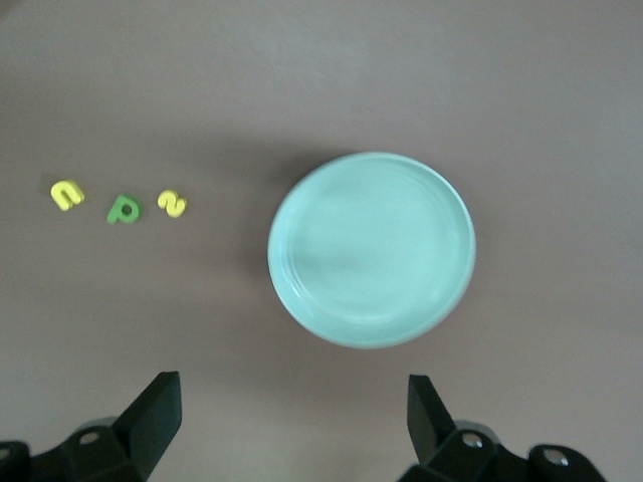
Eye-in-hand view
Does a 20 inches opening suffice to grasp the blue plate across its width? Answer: yes
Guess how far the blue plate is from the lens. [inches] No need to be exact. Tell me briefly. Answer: The depth of the blue plate is 15 inches.
